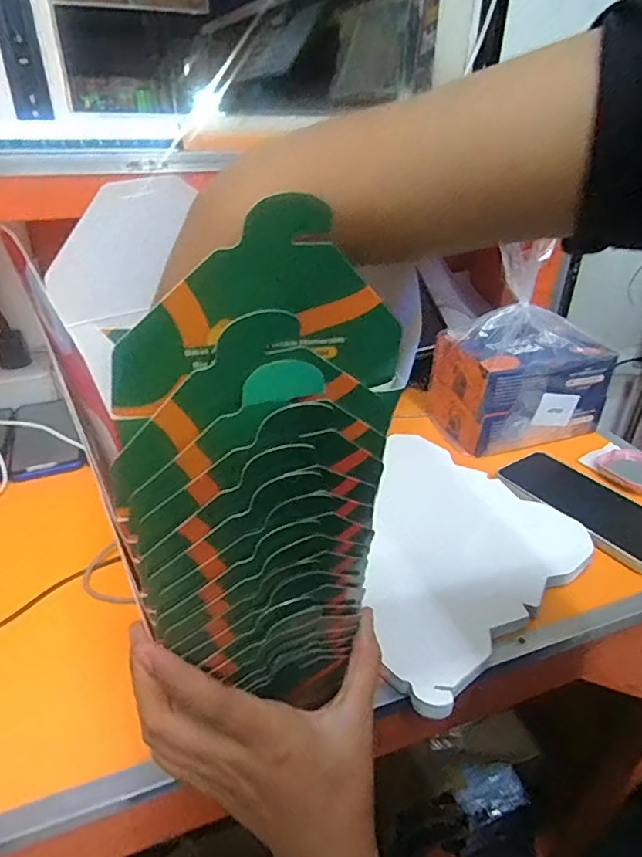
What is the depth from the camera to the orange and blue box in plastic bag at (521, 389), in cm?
62.3
